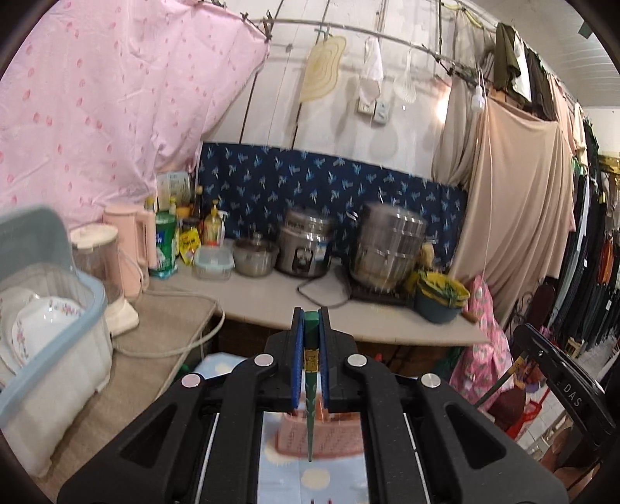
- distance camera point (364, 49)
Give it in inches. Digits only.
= 38.5
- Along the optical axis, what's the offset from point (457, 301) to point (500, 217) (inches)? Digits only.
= 8.9
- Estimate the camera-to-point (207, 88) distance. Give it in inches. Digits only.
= 30.9
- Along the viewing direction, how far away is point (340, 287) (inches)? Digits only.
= 39.2
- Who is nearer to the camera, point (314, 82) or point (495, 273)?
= point (314, 82)
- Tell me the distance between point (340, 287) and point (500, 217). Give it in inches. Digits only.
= 38.4
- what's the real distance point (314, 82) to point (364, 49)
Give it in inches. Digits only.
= 20.0
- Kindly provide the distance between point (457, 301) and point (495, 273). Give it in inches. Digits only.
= 25.2
